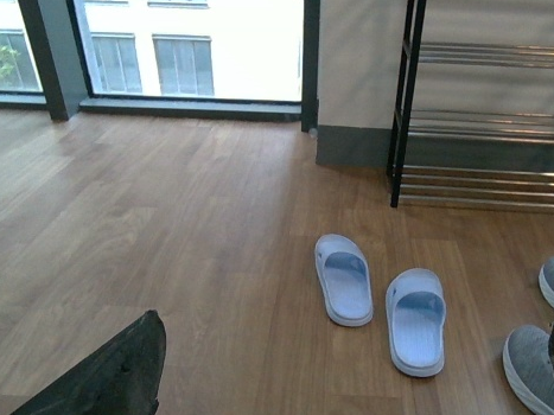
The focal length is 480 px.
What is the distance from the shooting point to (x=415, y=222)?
3.549ft

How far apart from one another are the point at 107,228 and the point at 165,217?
12.9 cm

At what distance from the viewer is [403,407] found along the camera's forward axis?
654 millimetres

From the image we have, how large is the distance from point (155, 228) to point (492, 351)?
738 millimetres

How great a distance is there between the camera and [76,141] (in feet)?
5.186

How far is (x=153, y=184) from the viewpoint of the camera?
1.284m

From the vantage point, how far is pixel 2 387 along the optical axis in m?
0.712

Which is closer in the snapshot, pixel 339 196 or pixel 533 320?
pixel 533 320

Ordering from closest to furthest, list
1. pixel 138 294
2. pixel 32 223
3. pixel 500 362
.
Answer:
pixel 500 362 → pixel 138 294 → pixel 32 223

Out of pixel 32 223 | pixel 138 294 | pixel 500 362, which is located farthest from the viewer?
pixel 32 223

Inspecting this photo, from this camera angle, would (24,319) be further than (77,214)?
No

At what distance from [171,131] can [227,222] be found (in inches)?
26.21

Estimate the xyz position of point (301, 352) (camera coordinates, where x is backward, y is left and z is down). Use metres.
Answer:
(-0.746, -0.040, 0.232)

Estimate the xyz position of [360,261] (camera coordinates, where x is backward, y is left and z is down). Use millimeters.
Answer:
(-873, -155, 101)

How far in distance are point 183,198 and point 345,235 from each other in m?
0.432

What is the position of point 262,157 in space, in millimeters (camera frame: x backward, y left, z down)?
(-1435, 40, -150)

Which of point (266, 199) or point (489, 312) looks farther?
point (266, 199)

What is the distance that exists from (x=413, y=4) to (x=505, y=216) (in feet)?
1.772

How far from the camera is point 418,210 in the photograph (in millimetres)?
1128

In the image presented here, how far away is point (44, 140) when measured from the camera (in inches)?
62.81

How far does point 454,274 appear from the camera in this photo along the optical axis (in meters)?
0.898

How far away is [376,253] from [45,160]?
1.030 meters

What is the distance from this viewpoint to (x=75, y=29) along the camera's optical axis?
1803 millimetres
